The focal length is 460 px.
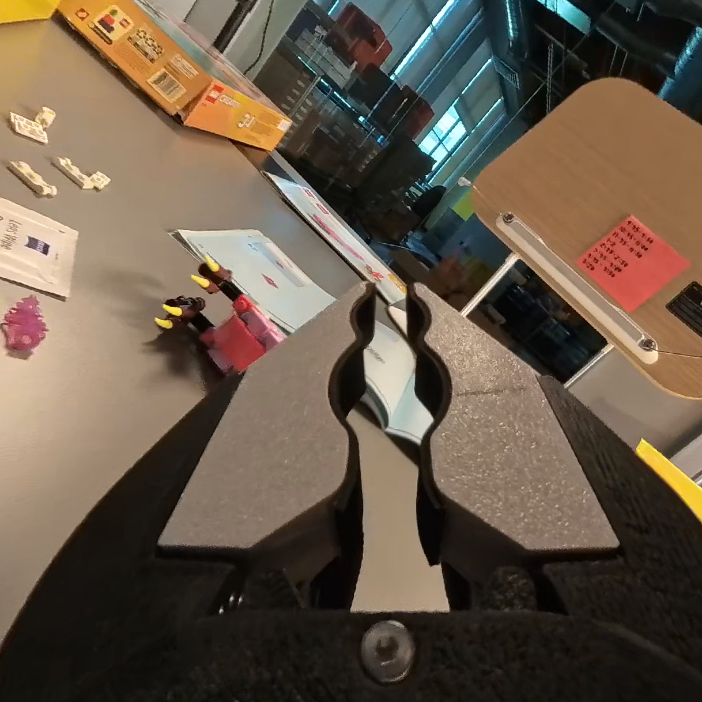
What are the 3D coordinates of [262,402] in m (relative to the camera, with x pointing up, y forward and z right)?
(-0.010, 0.092, -0.016)

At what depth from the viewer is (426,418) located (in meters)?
0.351

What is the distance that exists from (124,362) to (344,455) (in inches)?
6.28

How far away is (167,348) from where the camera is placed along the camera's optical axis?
0.761ft

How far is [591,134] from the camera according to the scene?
1.614 feet

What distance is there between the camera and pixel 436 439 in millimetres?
81

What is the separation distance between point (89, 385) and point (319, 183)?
458.4 centimetres

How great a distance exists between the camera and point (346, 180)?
4.731 meters

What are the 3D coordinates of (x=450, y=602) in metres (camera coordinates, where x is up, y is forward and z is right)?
(-0.123, 0.230, 0.050)

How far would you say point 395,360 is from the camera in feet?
1.246

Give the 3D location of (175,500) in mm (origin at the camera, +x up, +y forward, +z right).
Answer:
(-23, 75, -26)

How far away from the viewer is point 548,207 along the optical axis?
49.0 centimetres

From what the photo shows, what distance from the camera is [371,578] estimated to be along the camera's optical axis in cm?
20.9

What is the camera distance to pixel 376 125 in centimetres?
462.5
